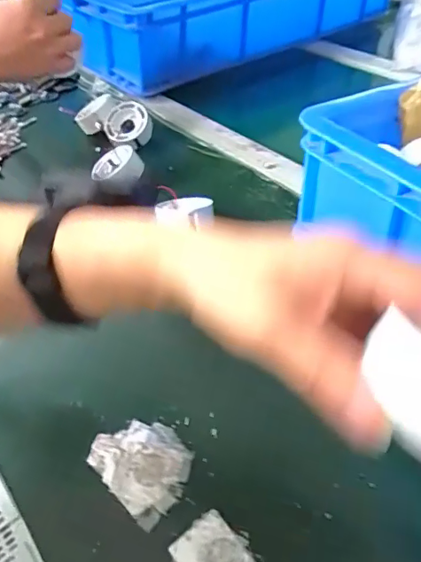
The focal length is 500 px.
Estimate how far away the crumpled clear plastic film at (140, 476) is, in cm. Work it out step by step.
Edge pixels: (98, 434), (166, 513)
Physical size ≈ 6.9 cm
Size in pixels = sqrt((166 - 98)^2 + (513 - 434)^2) = 104 px
Depth = focal length * physical size / size in pixels = 500 * 6.9 / 104 = 33.2 cm
